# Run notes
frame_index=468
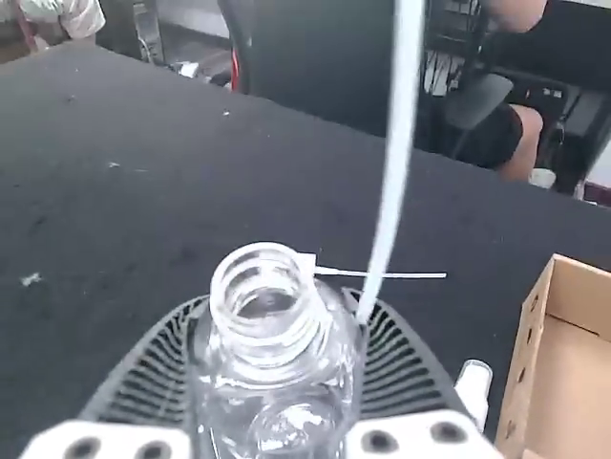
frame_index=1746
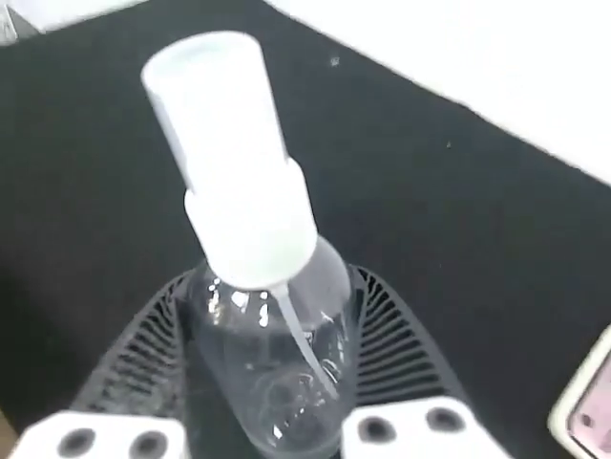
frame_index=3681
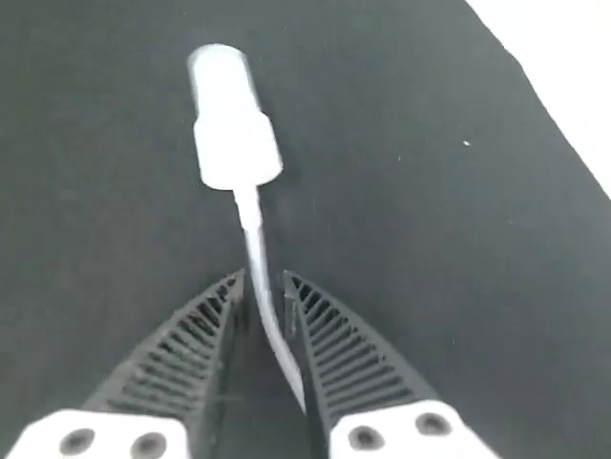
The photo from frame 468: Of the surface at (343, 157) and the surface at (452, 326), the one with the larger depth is the surface at (343, 157).
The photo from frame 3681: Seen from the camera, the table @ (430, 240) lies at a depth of 169 millimetres.
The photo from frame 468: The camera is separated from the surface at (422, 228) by 361 millimetres.
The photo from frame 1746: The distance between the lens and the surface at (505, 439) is 177 millimetres.
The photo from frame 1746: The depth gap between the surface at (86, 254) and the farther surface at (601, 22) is 61 millimetres.
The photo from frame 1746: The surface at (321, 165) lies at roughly 280 millimetres from the camera.
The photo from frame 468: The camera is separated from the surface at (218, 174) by 402 millimetres.
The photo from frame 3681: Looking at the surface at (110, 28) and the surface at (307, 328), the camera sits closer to the surface at (307, 328).
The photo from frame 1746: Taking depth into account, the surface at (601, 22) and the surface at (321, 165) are 210 millimetres apart.
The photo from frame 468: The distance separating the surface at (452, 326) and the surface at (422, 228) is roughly 93 millimetres.
